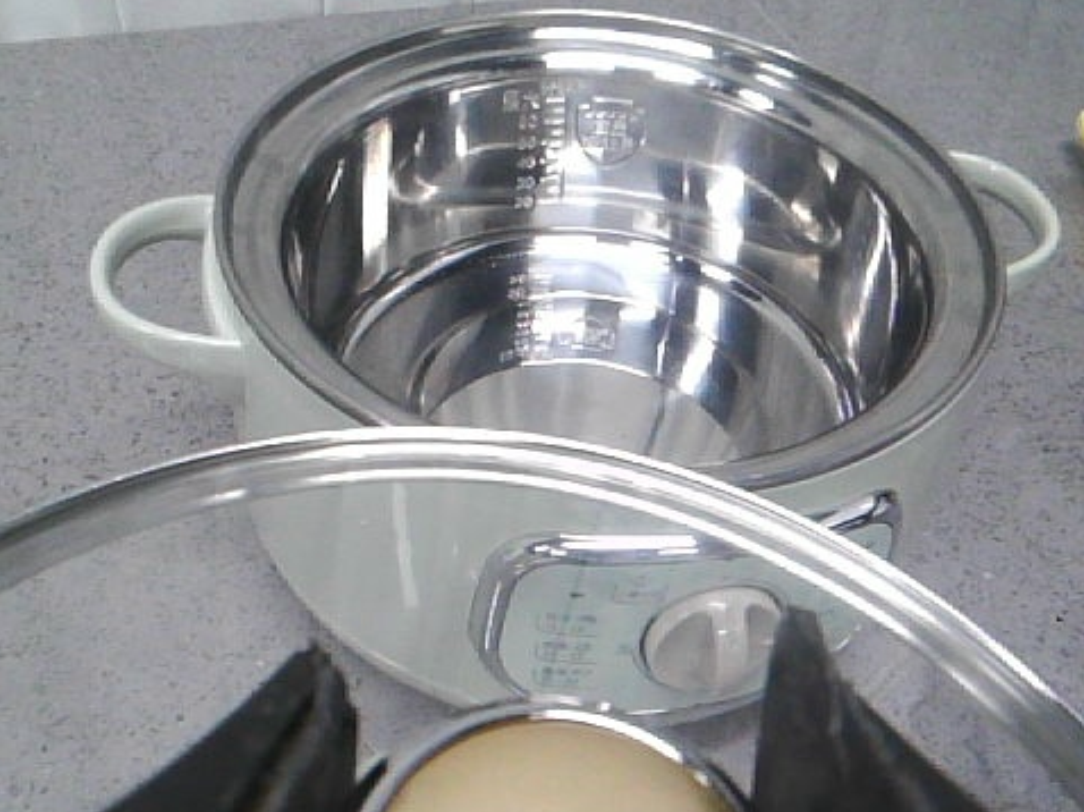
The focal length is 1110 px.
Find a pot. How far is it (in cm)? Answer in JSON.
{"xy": [620, 232], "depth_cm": 44.5}
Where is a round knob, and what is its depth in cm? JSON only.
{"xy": [706, 643], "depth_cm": 29.4}
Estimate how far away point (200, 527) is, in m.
0.416
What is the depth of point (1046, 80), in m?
0.697
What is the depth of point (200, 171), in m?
0.568
